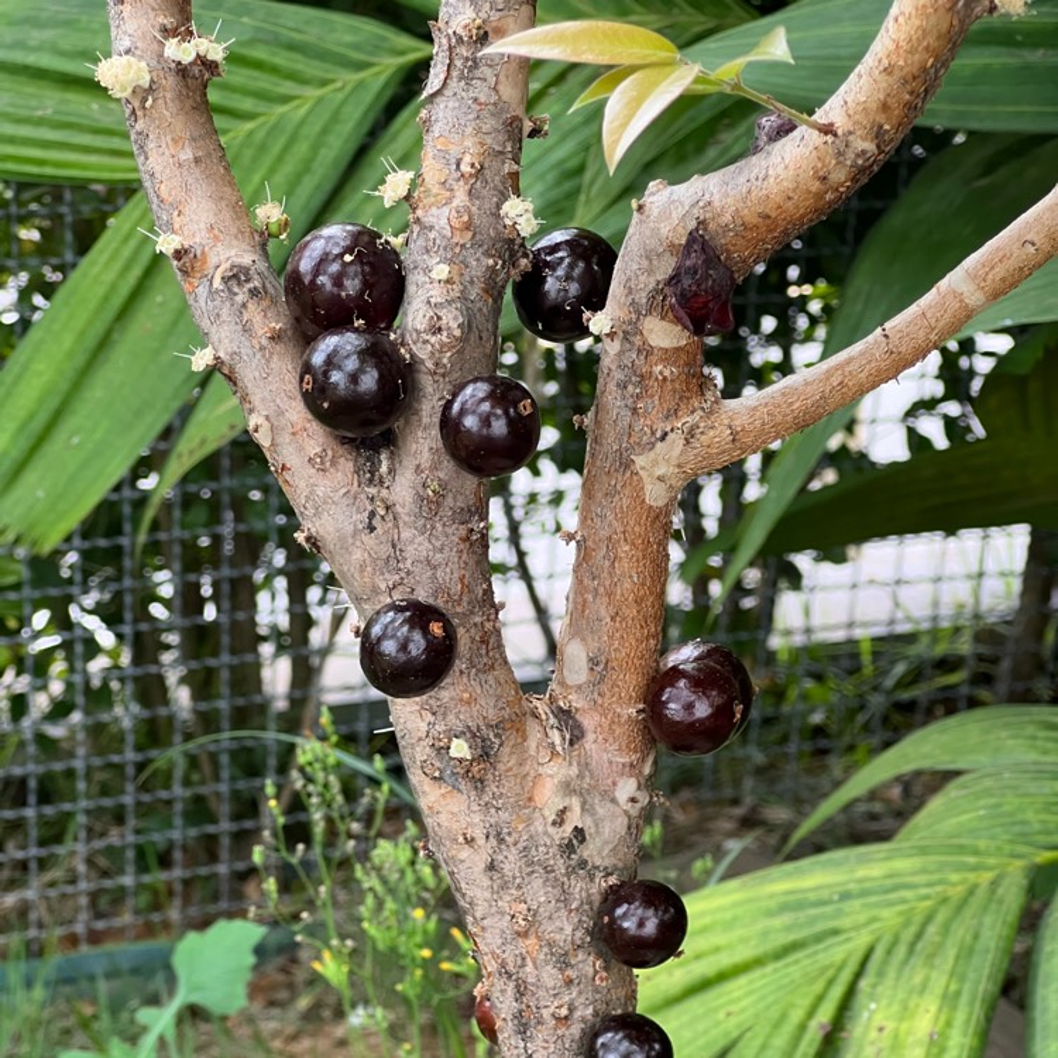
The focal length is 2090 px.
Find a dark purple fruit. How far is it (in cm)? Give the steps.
Pixel: (343, 280)
Edge pixels: (285, 289), (402, 270)
Span in pixels = sqrt((402 - 285)**2 + (289 - 270)**2) = 119 px
True span ~ 2.9 cm
Depth = focal length * true span / span in pixels = 2090 * 2.9 / 119 = 50.9 cm
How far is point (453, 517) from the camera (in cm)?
52.1
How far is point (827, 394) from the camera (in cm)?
50.0
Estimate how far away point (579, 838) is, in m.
0.561
